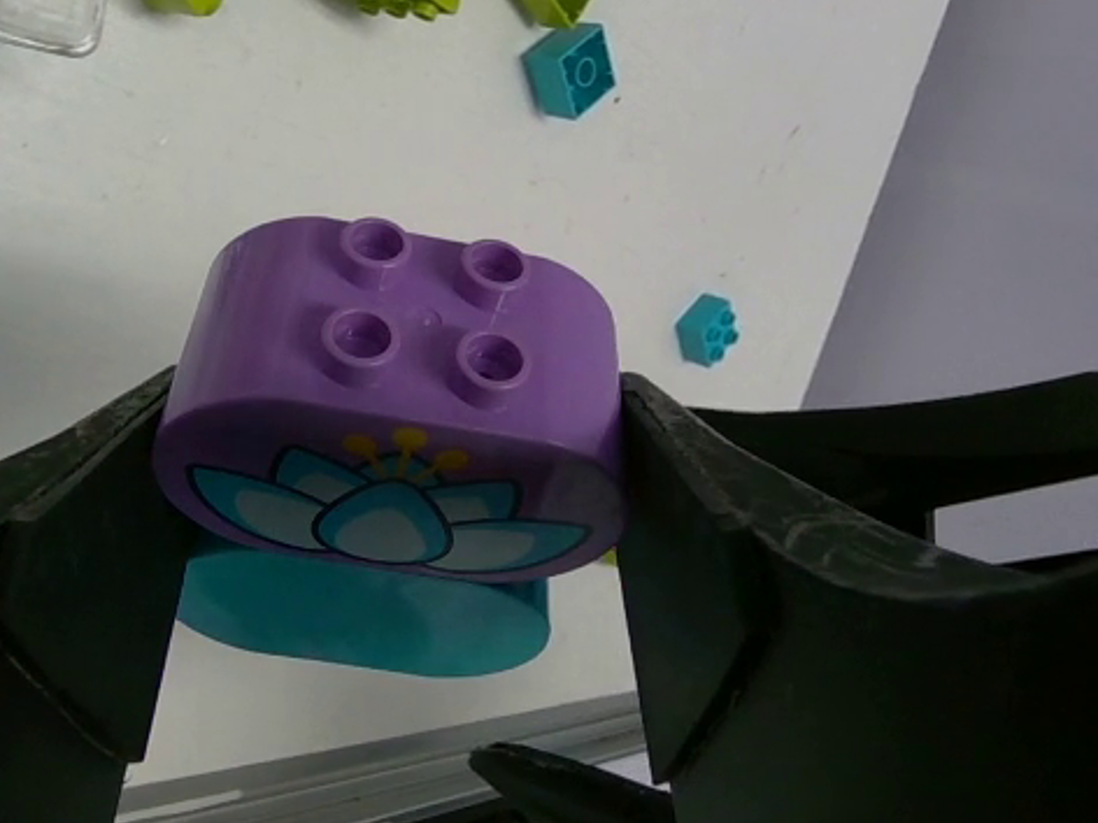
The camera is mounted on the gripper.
After a horizontal flip of the image, would the cyan lego near (571, 68) sit on the left side of the purple lego near (394, 401)?
A. no
B. yes
B. yes
Is `depth(the purple lego near (394, 401)) - depth(the cyan lego near (571, 68))` positive or negative?
A. negative
B. positive
A. negative
If I'm looking into the lens and want the purple lego near (394, 401) moved next to the cyan lego near (571, 68), do I move it to my left or right?
A. left
B. right
A. left
Suppose someone stood far beyond both objects, looking straight back toward the camera. Which would be farther from them, the cyan lego near (571, 68) or the purple lego near (394, 401)?
A. the purple lego
B. the cyan lego
A. the purple lego
If someone viewed this photo upside down, would the cyan lego near (571, 68) look higher than the purple lego near (394, 401) to them?
A. yes
B. no
B. no
